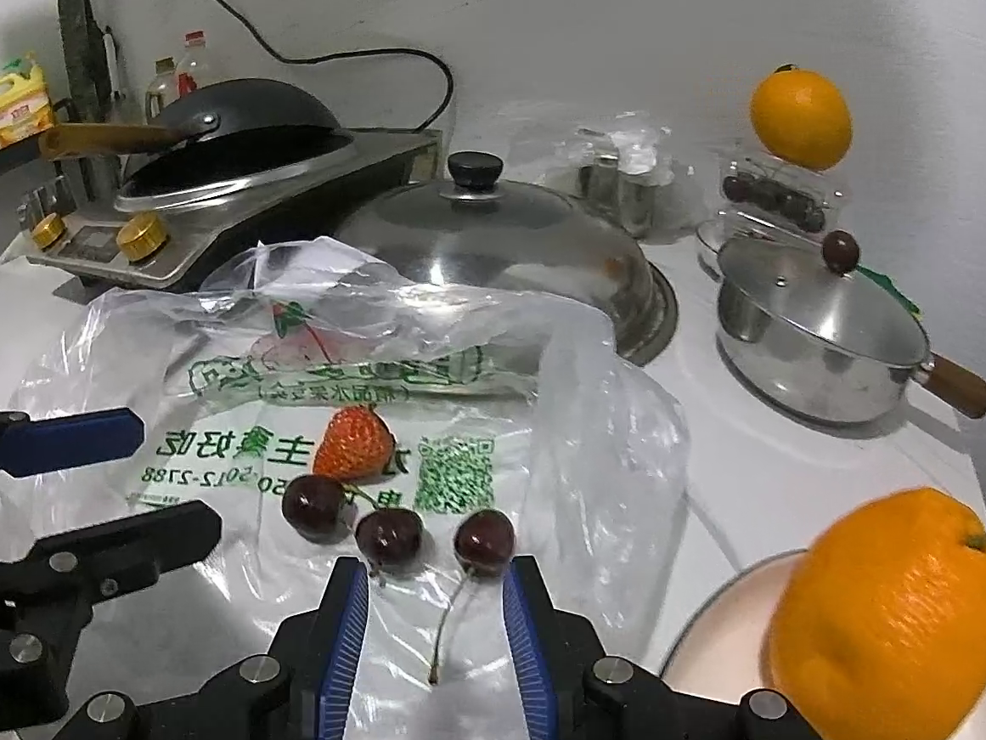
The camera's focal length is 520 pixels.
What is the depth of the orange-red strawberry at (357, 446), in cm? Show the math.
Physical span ≈ 3.3 cm
Endpoints: (325, 433), (388, 460)
Span in pixels = sqrt((388 - 325)^2 + (460 - 433)^2) = 69 px
Depth = focal length * physical span / span in pixels = 520 * 3.3 / 69 = 24.9 cm
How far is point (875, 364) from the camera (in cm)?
21.8
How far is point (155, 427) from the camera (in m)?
0.28
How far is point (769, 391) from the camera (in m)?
0.28
